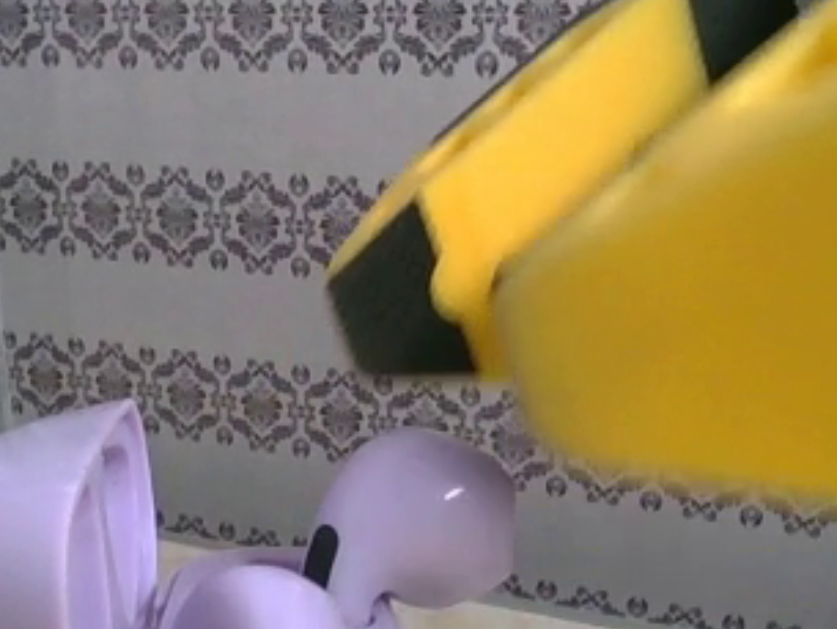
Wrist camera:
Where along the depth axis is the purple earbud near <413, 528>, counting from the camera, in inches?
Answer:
3.4
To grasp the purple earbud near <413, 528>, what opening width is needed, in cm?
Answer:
1.8
